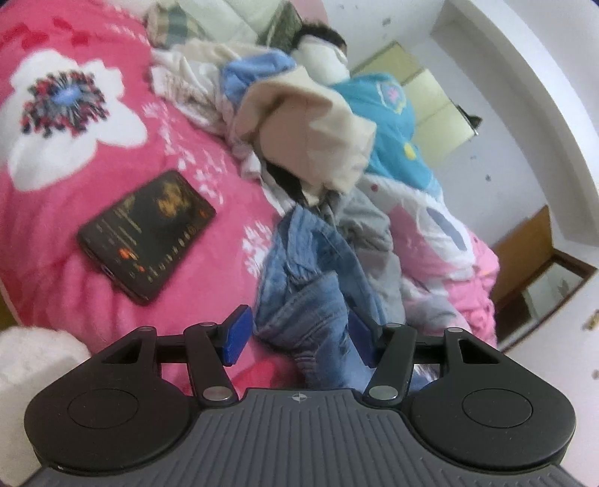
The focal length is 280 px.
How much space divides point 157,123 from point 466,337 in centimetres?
40.2

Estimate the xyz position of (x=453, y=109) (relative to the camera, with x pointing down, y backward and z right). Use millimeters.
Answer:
(-1141, -1893, 1269)

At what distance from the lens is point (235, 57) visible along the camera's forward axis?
1.497 ft

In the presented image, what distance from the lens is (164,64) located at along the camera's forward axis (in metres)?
0.390

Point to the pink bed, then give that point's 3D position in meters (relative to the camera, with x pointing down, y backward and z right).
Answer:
(94, 180), at (-0.056, -0.188, -0.177)

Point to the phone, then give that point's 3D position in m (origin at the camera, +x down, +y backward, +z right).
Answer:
(148, 234), at (-0.009, -0.206, -0.125)

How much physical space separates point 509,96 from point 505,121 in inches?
11.23

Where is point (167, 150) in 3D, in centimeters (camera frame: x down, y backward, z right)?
(-12.0, -30.9, -16.6)

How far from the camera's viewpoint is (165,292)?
19.3cm

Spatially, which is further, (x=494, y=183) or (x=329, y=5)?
(x=494, y=183)

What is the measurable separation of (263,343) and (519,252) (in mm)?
2849

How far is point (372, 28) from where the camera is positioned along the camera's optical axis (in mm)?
1503

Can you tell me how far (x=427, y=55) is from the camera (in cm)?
212.0

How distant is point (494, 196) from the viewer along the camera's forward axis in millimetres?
2304

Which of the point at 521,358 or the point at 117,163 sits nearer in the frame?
the point at 117,163

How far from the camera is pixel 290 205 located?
56.5 centimetres

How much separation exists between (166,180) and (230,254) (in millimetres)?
105

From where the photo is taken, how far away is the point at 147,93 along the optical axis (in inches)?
13.54
